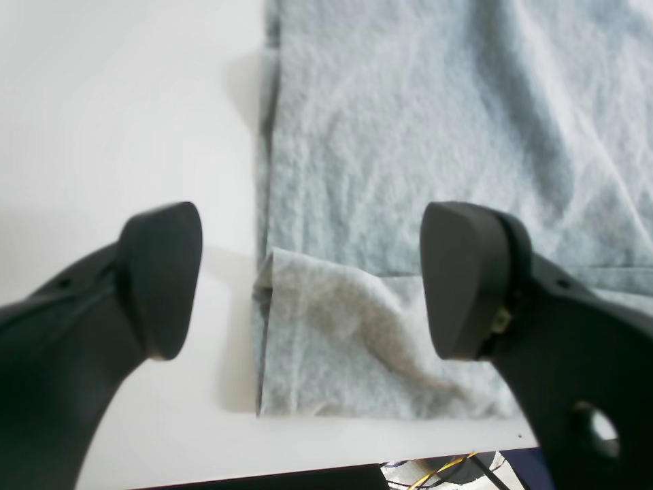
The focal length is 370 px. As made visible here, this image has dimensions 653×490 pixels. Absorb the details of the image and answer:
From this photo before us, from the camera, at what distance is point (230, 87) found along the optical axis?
0.750 feet

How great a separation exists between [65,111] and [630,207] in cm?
37.3

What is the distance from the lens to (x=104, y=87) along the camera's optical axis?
22.0 cm

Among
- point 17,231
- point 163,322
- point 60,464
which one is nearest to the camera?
point 60,464

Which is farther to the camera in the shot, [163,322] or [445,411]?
[445,411]

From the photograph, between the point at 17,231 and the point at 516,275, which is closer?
the point at 516,275

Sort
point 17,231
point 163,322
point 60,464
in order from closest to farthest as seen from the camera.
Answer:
1. point 60,464
2. point 163,322
3. point 17,231

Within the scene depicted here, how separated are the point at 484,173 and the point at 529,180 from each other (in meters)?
0.032

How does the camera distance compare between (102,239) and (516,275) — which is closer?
(516,275)

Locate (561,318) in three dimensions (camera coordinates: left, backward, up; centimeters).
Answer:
(-4.3, -6.8, -1.3)

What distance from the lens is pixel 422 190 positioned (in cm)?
24.1

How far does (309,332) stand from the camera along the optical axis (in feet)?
0.759

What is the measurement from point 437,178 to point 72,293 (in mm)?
217

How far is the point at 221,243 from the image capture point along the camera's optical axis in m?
0.228

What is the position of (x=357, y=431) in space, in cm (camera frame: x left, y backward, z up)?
(-2.0, -23.8, -12.1)

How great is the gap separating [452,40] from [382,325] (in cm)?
19.0

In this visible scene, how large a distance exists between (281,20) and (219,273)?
16.3 centimetres

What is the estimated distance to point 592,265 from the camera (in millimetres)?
254

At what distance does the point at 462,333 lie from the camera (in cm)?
8.2

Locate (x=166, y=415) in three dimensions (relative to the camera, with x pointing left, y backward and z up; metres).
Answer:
(0.099, -0.225, -0.106)

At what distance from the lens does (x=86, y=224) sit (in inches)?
8.65

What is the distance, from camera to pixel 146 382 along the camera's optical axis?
0.224m

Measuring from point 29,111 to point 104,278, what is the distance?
8.33 inches
